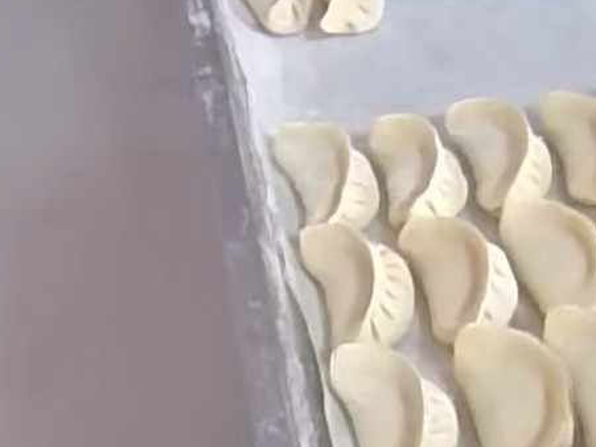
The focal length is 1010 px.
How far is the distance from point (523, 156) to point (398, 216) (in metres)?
0.055

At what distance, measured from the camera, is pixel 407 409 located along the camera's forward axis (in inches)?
12.52

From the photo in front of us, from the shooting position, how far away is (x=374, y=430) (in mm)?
322

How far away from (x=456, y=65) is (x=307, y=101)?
0.070 m

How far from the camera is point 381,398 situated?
32.4 cm

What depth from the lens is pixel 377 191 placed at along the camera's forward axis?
0.398 metres

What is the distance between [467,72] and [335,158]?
9.9 centimetres

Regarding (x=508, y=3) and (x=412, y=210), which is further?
(x=508, y=3)

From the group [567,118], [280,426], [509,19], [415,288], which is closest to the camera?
[280,426]

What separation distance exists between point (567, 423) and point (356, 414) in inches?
2.58

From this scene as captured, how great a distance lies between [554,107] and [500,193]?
0.175 feet

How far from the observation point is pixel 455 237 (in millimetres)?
366

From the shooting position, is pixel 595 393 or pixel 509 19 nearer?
pixel 595 393

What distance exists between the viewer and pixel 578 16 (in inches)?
18.93

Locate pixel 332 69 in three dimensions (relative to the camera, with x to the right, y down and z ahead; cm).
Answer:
(1.6, -7.3, 46.8)

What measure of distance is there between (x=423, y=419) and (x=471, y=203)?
110mm

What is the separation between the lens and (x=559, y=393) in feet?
1.030

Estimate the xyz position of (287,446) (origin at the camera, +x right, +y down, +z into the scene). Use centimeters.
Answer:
(-0.3, 6.1, 28.4)

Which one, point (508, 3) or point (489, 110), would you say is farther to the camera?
point (508, 3)

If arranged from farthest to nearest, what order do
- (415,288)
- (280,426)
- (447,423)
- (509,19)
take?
(509,19) > (415,288) > (447,423) > (280,426)

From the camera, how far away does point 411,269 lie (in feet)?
1.198

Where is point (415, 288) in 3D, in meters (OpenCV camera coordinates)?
(0.042, 0.023, 0.361)

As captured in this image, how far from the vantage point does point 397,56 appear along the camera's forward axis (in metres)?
0.467
